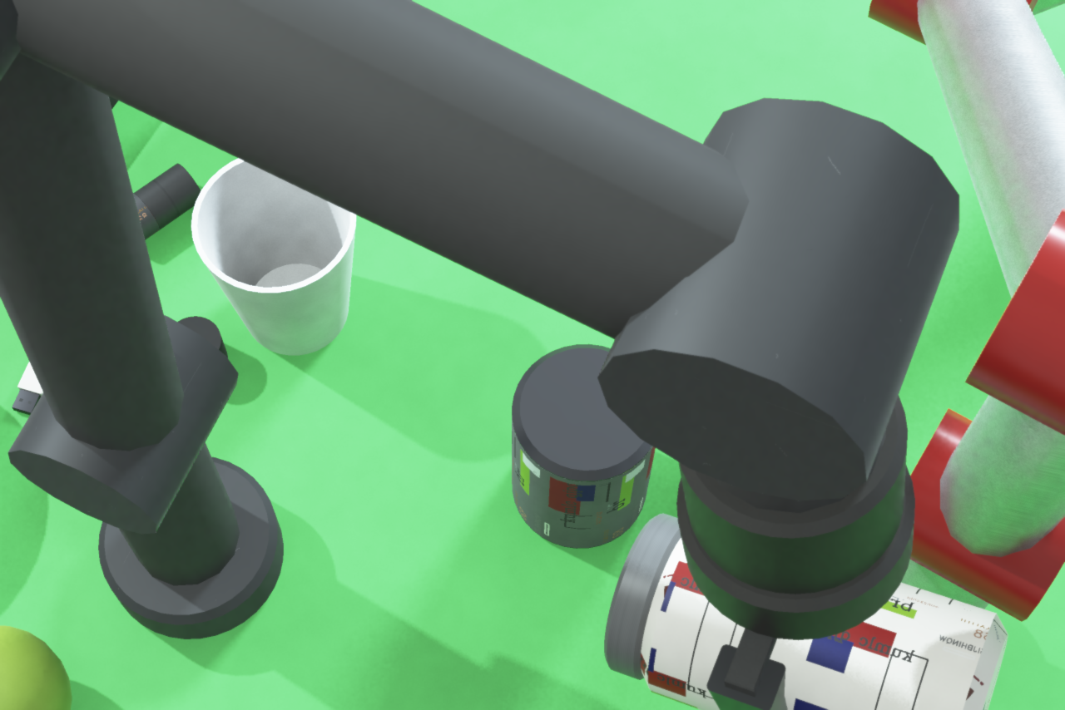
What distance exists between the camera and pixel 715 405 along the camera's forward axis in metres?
0.428

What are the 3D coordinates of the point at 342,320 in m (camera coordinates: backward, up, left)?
(-0.990, 0.020, 0.108)

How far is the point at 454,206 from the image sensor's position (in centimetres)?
42.3

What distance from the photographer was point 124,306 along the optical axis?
0.618 metres

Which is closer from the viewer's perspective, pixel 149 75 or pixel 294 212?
pixel 149 75

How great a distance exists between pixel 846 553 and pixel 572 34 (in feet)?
2.084

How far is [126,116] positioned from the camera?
1.061m

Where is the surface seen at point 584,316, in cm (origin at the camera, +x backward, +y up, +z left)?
(-44.0, 1.0, -1.3)

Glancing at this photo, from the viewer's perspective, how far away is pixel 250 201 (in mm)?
956

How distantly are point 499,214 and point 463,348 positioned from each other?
57.7 centimetres

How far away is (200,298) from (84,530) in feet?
0.494

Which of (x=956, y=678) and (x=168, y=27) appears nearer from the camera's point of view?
(x=168, y=27)

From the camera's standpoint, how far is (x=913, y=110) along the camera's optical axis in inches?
42.05

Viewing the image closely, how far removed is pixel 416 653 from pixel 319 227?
0.242 meters

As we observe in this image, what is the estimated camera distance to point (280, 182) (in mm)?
950

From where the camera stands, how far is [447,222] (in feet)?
1.401

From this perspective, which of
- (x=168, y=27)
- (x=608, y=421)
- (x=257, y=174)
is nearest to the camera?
(x=168, y=27)
